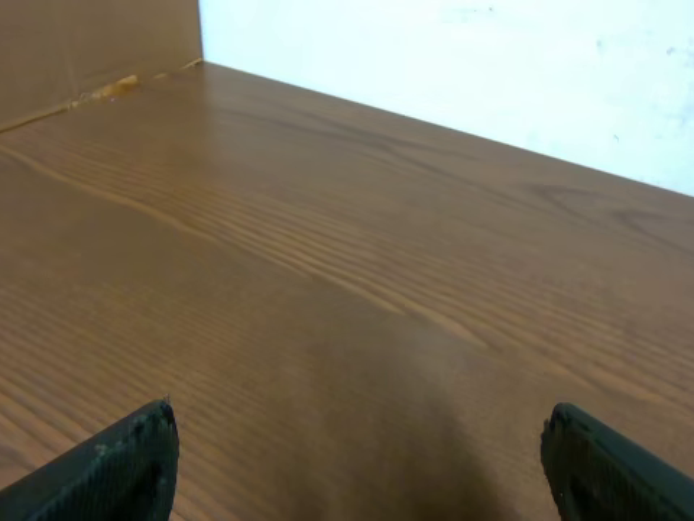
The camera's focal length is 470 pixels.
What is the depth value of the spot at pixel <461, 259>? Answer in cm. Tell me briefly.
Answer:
Maybe 39.2 centimetres.
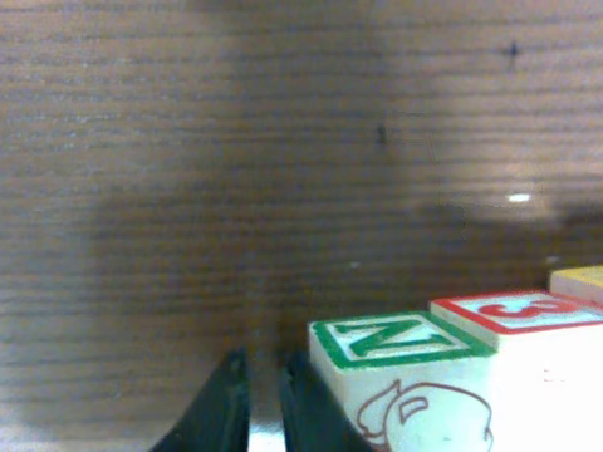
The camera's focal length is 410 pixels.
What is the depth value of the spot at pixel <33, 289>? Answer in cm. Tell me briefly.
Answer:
Maybe 8.8 centimetres.
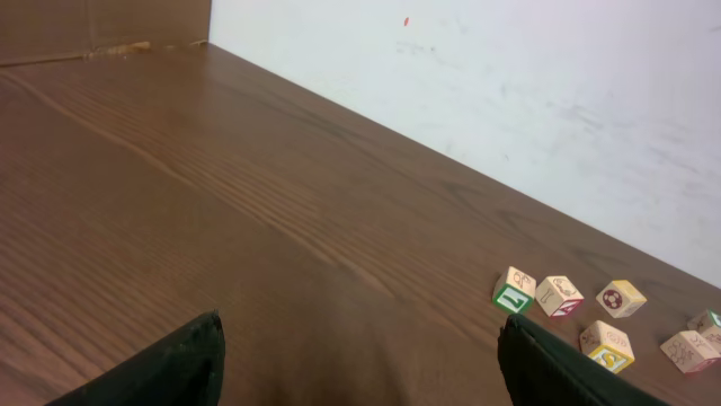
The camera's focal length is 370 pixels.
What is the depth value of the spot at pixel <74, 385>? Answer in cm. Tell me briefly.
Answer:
Maybe 20.4 centimetres.
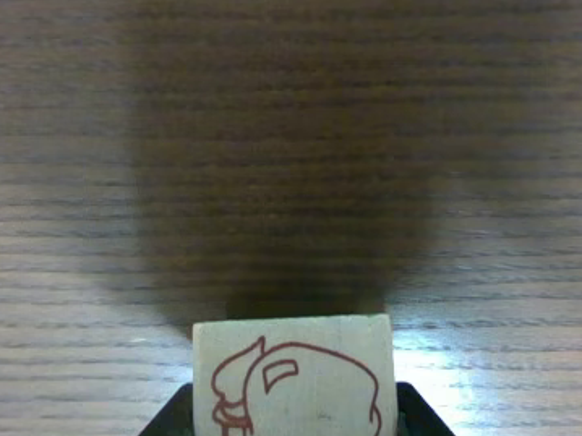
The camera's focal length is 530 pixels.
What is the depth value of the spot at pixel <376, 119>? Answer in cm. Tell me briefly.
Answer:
Maybe 9.6 centimetres.
